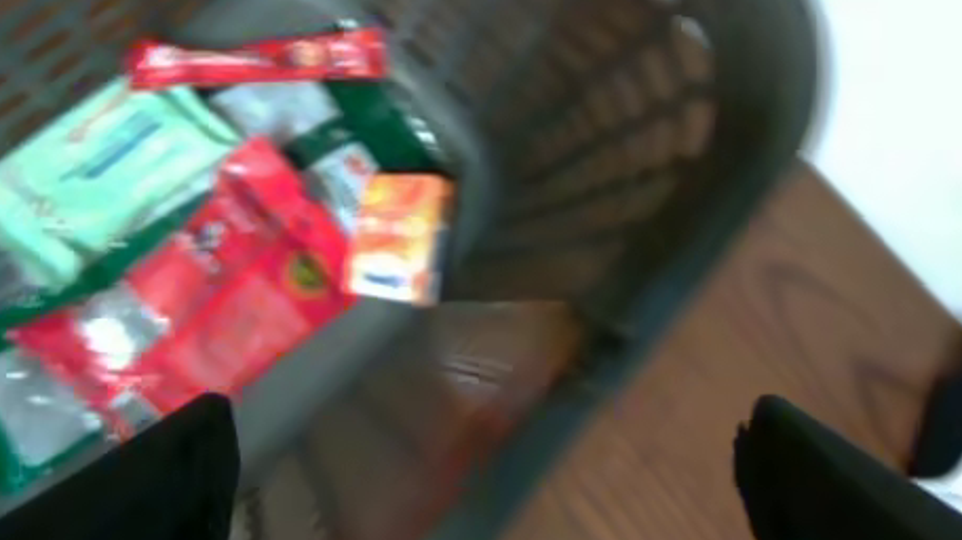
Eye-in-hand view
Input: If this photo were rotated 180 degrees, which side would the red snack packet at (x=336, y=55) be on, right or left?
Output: right
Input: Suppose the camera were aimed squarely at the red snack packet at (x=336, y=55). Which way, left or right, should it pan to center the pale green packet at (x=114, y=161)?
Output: left
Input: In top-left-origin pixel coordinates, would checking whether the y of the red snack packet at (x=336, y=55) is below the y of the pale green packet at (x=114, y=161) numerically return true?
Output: yes
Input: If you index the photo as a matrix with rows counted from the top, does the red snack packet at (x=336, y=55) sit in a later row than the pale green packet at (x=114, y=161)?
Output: no
